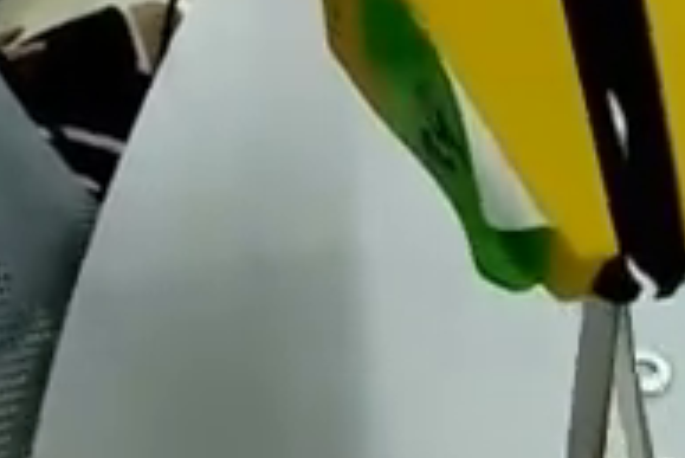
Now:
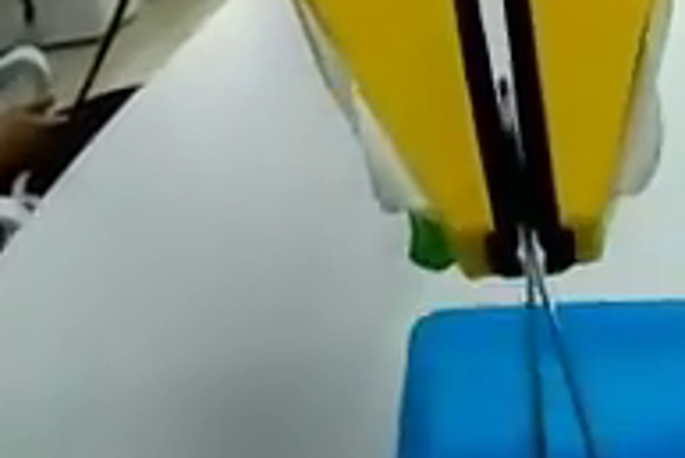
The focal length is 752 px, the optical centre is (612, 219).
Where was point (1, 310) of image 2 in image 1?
[172, 182]
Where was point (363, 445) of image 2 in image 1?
out of view
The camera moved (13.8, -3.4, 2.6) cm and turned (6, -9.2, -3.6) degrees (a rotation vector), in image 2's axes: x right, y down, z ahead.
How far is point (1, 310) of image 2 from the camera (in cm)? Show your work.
Match in image 1: (172, 182)
Lens distortion: too large to triangulate
Estimated depth ~ 23.7 cm
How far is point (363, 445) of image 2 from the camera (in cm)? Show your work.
Match in image 1: out of view, so can't triangulate
Estimated depth ~ 20.8 cm
